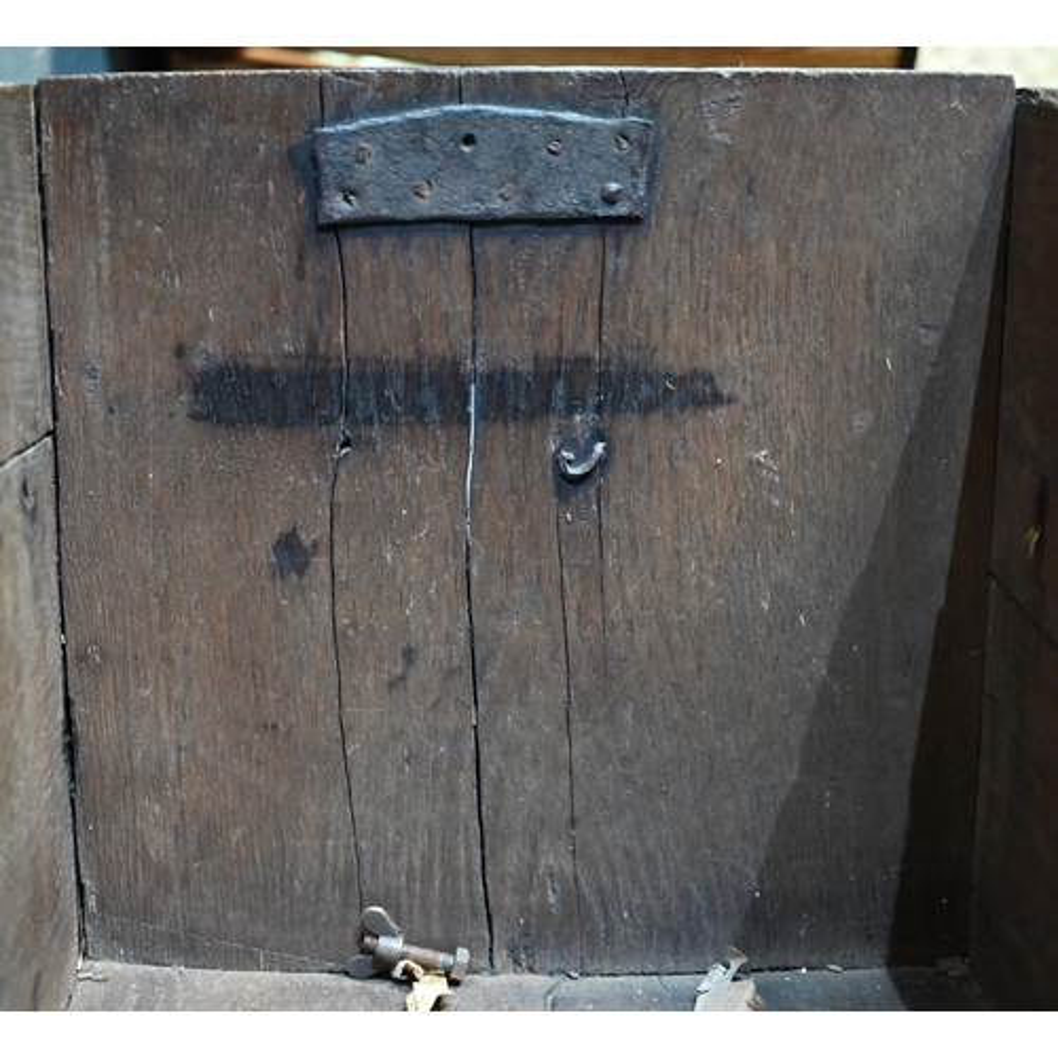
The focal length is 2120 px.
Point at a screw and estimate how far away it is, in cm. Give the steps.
Pixel: (396, 951)
Endpoints: (362, 942), (468, 965)
Span in the image = √((468 - 362)² + (965 - 942)²) = 108 px
Actual span ≈ 4.8 cm
Depth = focal length × actual span / span in the image = 2120 × 4.8 / 108 = 94.2 cm
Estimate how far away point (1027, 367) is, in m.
0.881
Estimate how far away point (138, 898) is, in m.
0.940
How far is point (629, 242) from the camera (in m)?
0.887
